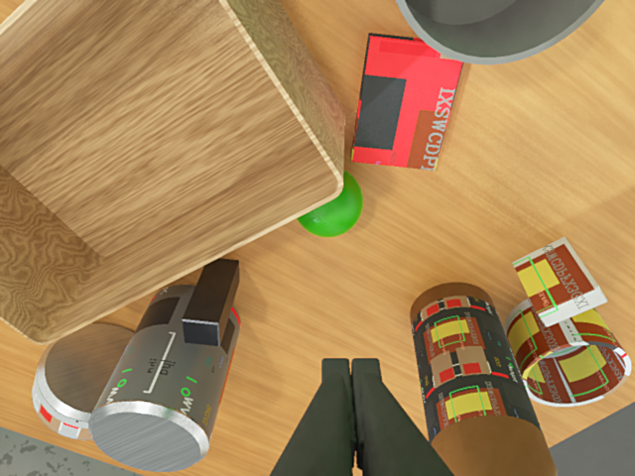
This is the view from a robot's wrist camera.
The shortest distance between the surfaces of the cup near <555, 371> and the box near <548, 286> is 2.3 cm.
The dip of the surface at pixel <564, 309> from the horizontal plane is 0°.
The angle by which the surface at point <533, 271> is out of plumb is 0°.
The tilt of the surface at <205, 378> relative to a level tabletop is 90°.
